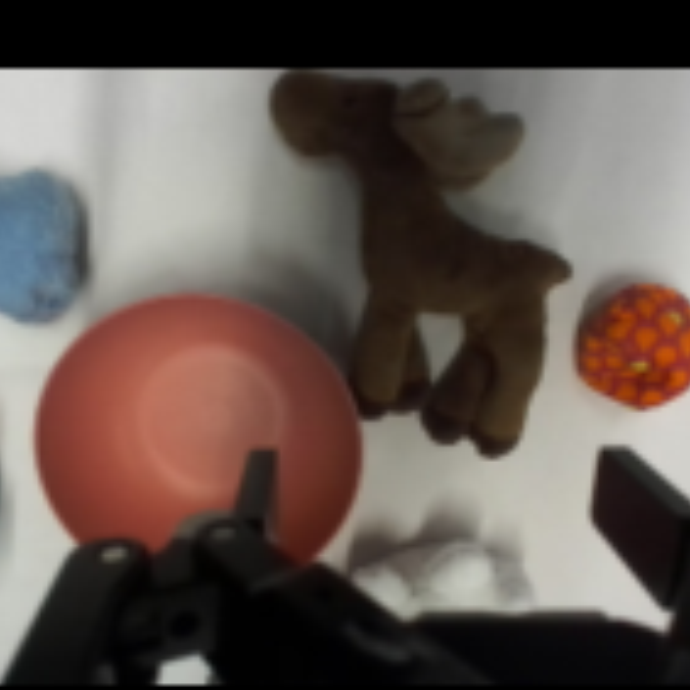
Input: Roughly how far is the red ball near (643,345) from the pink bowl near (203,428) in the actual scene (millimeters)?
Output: Looks like 259 millimeters.
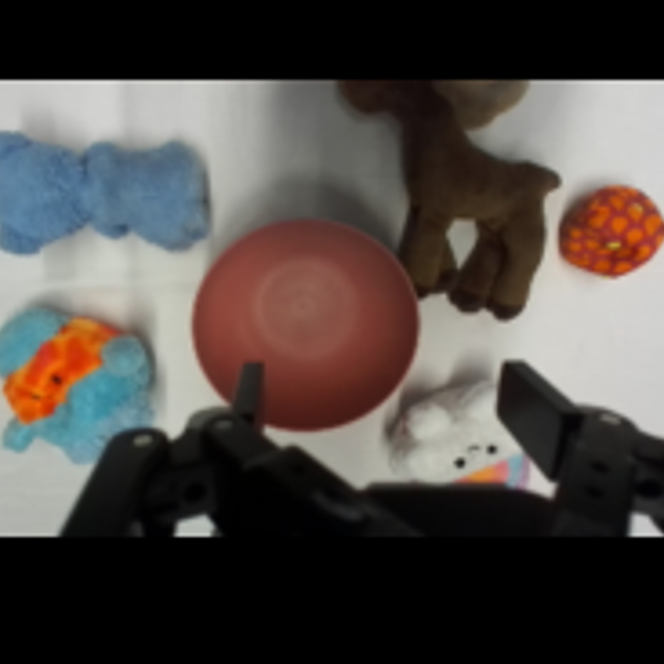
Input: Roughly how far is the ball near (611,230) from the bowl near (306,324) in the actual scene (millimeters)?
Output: Looks like 249 millimeters.
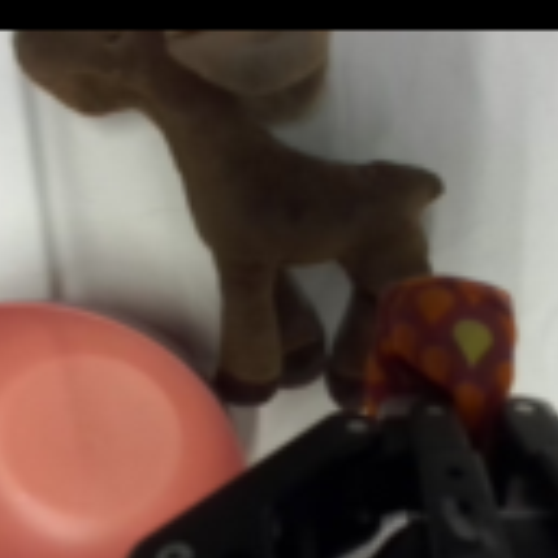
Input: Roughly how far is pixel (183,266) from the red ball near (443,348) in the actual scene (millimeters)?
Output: Looks like 174 millimeters.
